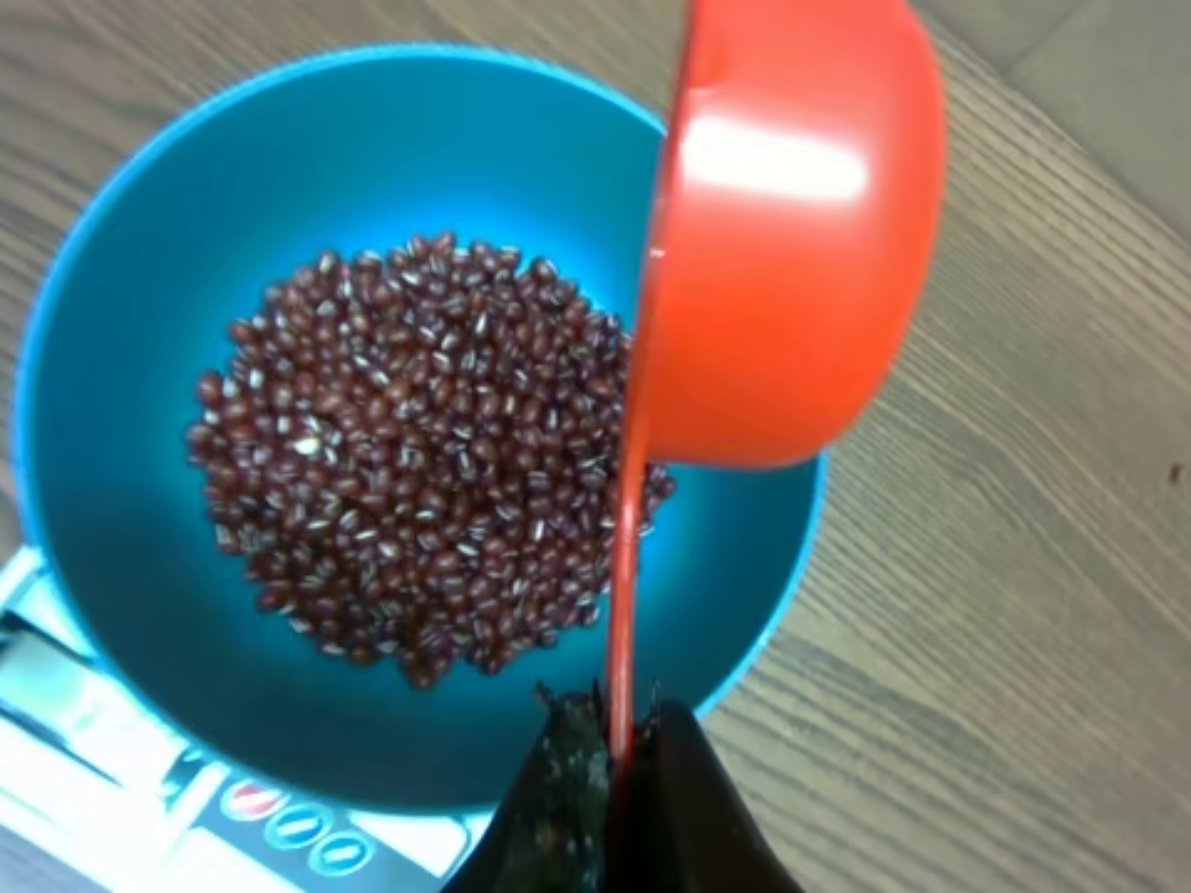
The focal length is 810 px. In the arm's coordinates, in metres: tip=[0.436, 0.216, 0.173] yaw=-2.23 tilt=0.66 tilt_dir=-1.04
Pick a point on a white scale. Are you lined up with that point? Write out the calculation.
White scale: pixel (13, 723)
Where the gripper would land, going straight down: (511, 653)
Offset right in the image ≈ -0.128 m
Offset up in the image ≈ -0.019 m
Image right, in the arm's axes = (cos(yaw), sin(yaw)) = (cos(-2.23), sin(-2.23)) = (-0.612, -0.790)
Image up, in the arm's axes = (-sin(yaw), cos(yaw)) = (0.790, -0.612)
Move = offset right × image right + offset up × image up = -0.128 × (-0.612, -0.790) + (-0.019) × (0.790, -0.612) = (0.063, 0.113) m
New position = tip + move = (0.436, 0.216) + (0.063, 0.113) = (0.499, 0.329) m
Length of the move = √(0.063² + 0.113²) = 0.129 m
Lined up (within 0.02 m)? 0.129 ≥ 0.02, so no
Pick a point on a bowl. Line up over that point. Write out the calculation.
Bowl: pixel (383, 145)
Where the gripper would land, going straight down: (511, 653)
Offset right in the image ≈ -0.040 m
Offset up in the image ≈ 0.127 m
Image right, in the arm's axes = (cos(yaw), sin(yaw)) = (cos(-2.23), sin(-2.23)) = (-0.612, -0.790)
Image up, in the arm's axes = (-sin(yaw), cos(yaw)) = (0.790, -0.612)
Move = offset right × image right + offset up × image up = -0.040 × (-0.612, -0.790) + 0.127 × (0.790, -0.612) = (0.125, -0.046) m
New position = tip + move = (0.436, 0.216) + (0.125, -0.046) = (0.561, 0.170) m
Length of the move = √(0.125² + (-0.046)²) = 0.133 m
Lined up already (within 0.02 m)? 0.133 ≥ 0.02, so no
